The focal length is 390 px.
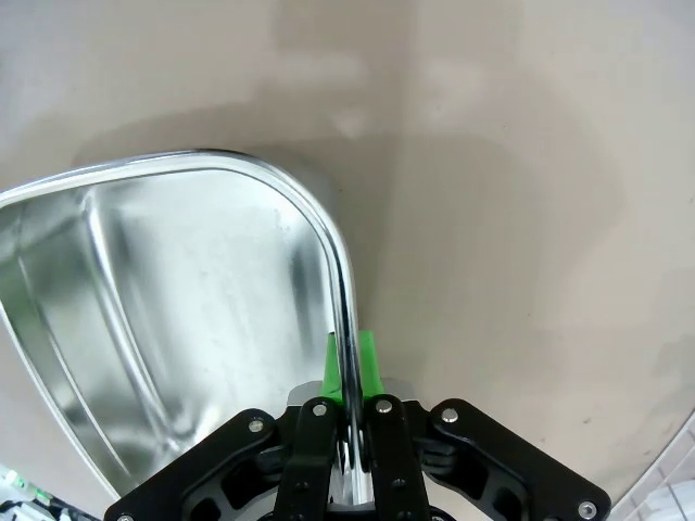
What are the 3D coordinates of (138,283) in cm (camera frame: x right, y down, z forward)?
(-8.9, 0.7, 15.3)

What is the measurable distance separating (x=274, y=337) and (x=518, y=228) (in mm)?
103

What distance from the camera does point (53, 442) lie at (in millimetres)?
236

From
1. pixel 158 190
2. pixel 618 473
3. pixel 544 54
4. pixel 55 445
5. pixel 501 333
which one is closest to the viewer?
pixel 544 54

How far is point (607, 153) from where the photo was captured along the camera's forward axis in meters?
0.117

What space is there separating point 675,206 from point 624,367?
83 mm

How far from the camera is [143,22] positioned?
108 mm

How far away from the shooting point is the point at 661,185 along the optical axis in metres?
0.118

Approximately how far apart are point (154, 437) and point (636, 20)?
0.995 ft

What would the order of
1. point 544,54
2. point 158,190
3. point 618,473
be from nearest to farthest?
point 544,54, point 158,190, point 618,473

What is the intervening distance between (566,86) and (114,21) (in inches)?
6.40

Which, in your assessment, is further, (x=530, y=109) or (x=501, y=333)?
(x=501, y=333)

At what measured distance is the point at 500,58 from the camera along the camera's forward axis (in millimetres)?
108

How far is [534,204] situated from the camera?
129 mm

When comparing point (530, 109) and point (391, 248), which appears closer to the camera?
point (530, 109)

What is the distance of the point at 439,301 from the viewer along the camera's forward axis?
0.489ft

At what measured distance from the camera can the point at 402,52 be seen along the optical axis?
0.111 m

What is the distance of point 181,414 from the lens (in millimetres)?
186

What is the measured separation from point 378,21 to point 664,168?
0.396ft

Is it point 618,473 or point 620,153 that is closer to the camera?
point 620,153

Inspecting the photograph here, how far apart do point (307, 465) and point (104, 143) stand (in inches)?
5.33

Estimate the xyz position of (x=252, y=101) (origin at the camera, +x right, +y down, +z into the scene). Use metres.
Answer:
(-0.031, -0.055, 0.121)

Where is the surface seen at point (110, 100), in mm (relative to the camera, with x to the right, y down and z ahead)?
(-90, -64, 122)
